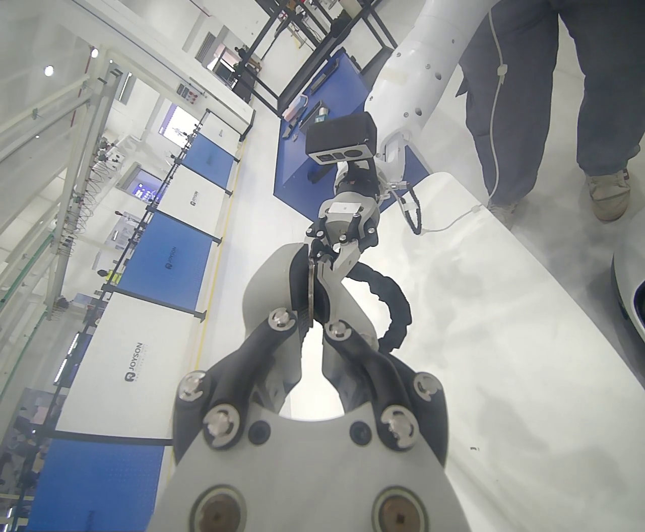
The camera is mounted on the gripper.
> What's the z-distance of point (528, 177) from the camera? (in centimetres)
76.0
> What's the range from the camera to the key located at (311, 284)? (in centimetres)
12.0
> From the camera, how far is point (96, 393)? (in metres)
2.125
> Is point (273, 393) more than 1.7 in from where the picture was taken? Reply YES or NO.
YES
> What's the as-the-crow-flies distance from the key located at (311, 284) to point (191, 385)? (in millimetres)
66
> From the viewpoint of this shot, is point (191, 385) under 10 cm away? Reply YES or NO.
YES
